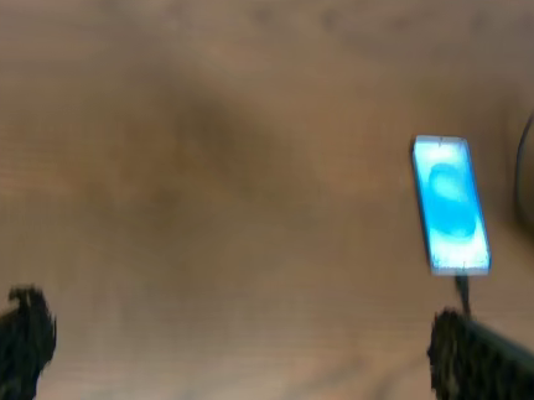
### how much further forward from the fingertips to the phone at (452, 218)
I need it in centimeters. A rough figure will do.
34 cm

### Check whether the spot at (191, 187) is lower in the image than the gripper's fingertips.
No

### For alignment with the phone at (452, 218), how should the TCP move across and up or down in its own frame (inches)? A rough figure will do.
Right by 10 in, down by 7 in

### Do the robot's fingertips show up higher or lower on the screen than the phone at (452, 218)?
Lower

